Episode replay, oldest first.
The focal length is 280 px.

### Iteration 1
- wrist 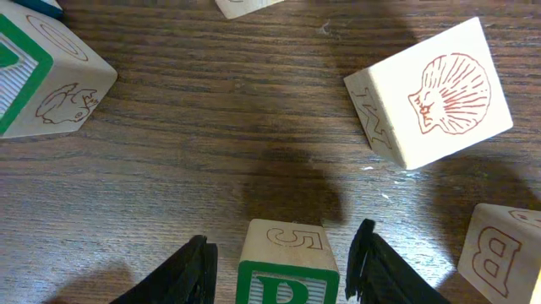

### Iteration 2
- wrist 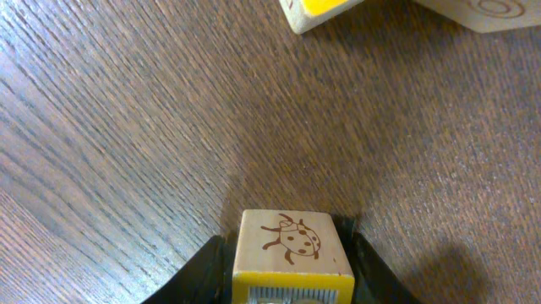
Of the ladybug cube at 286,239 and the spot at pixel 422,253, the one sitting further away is the spot at pixel 422,253.
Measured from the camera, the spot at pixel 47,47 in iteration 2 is 3.1 inches away.
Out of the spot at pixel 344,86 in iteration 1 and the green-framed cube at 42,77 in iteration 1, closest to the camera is the green-framed cube at 42,77 in iteration 1.
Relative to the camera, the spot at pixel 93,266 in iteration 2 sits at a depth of 4.0 inches.
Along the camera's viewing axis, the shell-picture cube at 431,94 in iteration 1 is 2.8 inches out.
